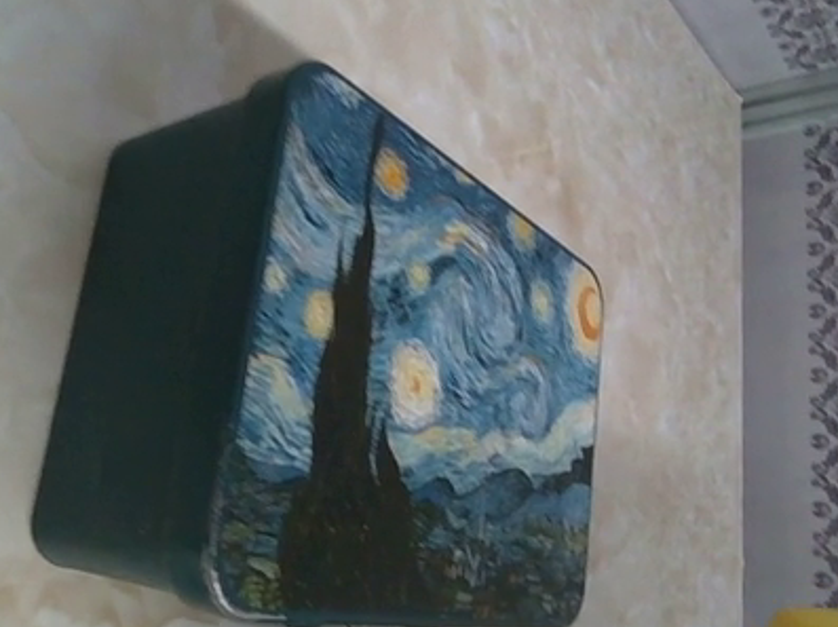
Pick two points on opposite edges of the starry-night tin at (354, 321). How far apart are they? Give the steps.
True span ~ 12.7 cm
Endpoints: (293, 623), (396, 121)
Apparent span = sqrt((396 - 293)**2 + (623 - 121)**2) = 512 px
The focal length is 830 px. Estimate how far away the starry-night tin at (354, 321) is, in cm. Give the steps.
Depth = focal length * true span / apparent span = 830 * 12.7 / 512 = 20.6 cm
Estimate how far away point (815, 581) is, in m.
0.705
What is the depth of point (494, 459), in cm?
24.6
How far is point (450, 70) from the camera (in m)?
0.383
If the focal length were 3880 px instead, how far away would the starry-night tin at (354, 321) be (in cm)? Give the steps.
Depth = focal length * true span / apparent span = 3880 * 12.7 / 512 = 96.2 cm
